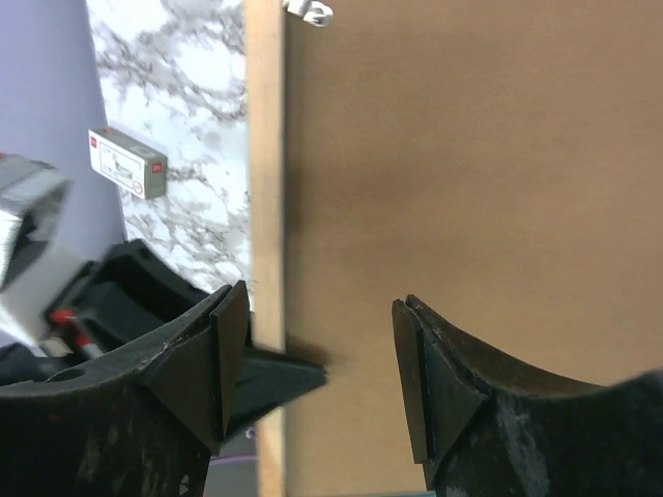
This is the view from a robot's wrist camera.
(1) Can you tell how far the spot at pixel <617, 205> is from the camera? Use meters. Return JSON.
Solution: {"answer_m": 0.207}
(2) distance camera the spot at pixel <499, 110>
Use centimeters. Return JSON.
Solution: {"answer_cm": 18.2}
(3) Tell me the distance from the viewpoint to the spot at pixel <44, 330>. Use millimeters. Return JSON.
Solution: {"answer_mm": 170}
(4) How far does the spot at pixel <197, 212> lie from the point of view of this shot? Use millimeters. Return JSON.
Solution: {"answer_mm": 518}
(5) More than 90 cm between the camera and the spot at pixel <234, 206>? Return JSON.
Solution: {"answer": false}
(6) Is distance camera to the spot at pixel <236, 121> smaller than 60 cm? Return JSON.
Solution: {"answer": true}
